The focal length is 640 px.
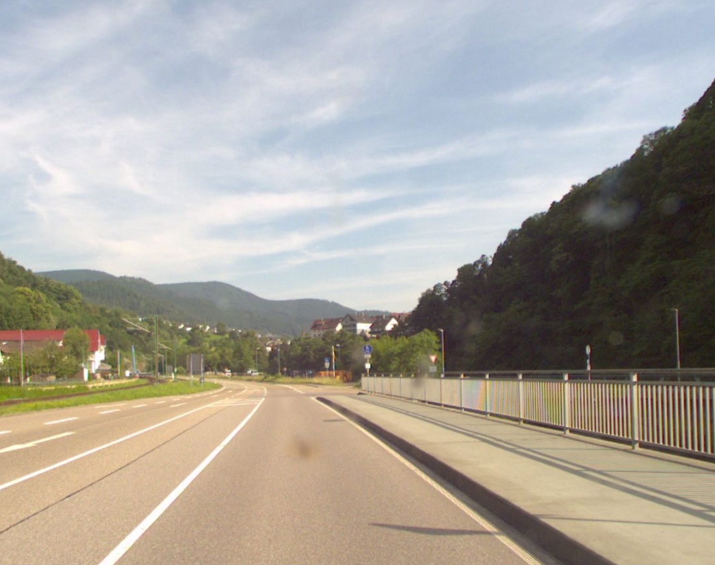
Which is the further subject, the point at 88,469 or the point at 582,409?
the point at 582,409

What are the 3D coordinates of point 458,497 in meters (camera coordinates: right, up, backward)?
(1.16, -2.48, -7.36)

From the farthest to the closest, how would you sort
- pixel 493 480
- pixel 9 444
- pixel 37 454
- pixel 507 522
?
pixel 9 444, pixel 37 454, pixel 493 480, pixel 507 522

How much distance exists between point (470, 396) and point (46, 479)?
12.7 metres

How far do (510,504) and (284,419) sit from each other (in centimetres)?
1498

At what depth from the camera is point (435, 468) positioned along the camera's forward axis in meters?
9.51

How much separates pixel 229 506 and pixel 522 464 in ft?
13.4

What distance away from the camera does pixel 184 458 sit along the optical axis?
10.8 metres

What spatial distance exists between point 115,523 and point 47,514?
39.4 inches

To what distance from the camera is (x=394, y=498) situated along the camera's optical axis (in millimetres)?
7380

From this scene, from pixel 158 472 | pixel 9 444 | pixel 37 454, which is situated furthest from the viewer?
pixel 9 444

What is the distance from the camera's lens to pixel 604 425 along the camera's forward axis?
10927 mm

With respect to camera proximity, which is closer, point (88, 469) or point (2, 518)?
point (2, 518)

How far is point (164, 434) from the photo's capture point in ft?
50.9

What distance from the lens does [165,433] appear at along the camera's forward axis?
51.9ft

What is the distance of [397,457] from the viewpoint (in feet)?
36.0

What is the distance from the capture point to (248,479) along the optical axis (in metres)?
8.68

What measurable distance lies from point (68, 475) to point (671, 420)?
28.2 feet

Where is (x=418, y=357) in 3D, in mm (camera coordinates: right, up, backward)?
(6706, -8624, -73650)

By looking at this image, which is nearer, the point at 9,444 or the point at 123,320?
the point at 9,444

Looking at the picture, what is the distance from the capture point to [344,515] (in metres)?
6.45

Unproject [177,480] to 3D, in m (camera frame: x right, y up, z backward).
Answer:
(-2.55, -2.74, -8.48)

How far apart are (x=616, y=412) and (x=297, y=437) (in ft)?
23.3
